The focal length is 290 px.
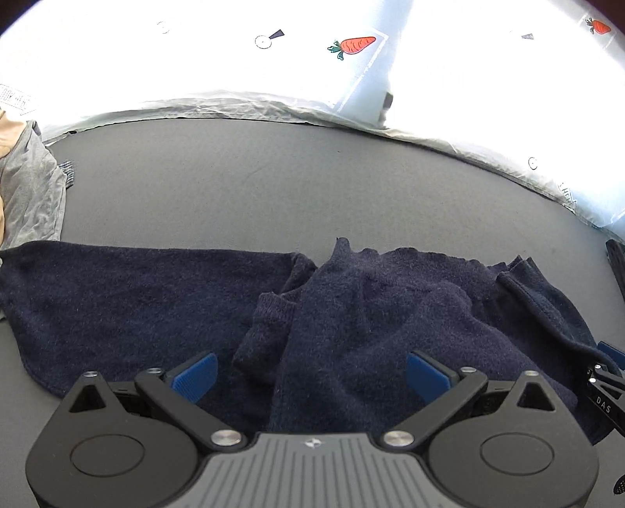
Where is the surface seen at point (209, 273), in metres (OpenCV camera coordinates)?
(-0.096, -0.011, 0.262)

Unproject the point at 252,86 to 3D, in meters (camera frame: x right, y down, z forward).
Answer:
(-0.104, -0.348, 0.418)

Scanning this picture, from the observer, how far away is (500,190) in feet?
1.441

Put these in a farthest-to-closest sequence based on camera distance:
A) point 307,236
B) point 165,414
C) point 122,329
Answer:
point 307,236 > point 122,329 > point 165,414

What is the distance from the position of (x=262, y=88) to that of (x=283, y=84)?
3.9cm

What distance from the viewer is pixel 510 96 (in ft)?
1.118

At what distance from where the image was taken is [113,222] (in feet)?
0.954

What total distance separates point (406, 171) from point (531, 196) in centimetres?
31.4

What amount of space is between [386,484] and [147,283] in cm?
26.7

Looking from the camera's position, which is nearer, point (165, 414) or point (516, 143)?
point (165, 414)

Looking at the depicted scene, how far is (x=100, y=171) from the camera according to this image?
34.4 centimetres

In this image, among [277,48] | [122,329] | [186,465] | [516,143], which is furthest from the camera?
[516,143]

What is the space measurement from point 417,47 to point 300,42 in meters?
0.182

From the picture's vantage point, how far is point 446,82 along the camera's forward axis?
357 millimetres

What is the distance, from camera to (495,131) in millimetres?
417

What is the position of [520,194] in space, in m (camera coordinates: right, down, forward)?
(0.416, -0.180, 0.452)

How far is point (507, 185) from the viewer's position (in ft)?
1.508

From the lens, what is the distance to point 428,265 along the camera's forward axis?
26.3 centimetres

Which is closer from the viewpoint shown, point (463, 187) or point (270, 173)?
point (270, 173)

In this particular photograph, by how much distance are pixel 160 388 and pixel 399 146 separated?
1.653 ft

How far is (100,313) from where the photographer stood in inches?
8.72

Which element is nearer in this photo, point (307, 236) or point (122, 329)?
point (122, 329)

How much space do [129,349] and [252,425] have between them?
0.405 ft
